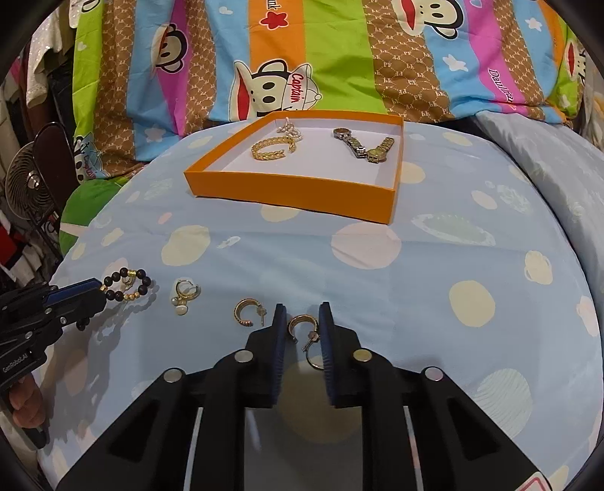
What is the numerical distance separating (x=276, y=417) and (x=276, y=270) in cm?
9.3

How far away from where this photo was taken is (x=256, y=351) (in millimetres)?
83

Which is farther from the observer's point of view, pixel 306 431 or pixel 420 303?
pixel 420 303

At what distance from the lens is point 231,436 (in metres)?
0.04

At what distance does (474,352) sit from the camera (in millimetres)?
97

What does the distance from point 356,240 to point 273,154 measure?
0.17 metres

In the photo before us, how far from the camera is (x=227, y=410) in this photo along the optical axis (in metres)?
0.05

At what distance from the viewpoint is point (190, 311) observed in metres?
0.14

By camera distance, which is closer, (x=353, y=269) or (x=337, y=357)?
(x=337, y=357)

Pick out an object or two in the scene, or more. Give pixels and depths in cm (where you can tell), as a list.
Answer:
- gold hoop earring [300,325]
- orange tray [295,195]: 18.3 cm
- pearl earring [185,297]: 15.1 cm
- small fan [26,189]
- ring [313,355]
- watch [362,147]: 24.2 cm

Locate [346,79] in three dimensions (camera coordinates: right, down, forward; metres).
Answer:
(0.095, -0.382, 0.401)

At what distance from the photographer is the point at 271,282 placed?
15.1cm

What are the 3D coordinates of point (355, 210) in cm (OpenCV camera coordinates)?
(3.9, -3.3, 17.1)

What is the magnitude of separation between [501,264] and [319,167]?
200mm

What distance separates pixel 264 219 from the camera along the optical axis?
19.2 cm

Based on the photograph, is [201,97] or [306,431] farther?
[201,97]

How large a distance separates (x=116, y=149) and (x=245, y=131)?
1.558 feet

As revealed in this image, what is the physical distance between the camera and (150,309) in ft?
0.49
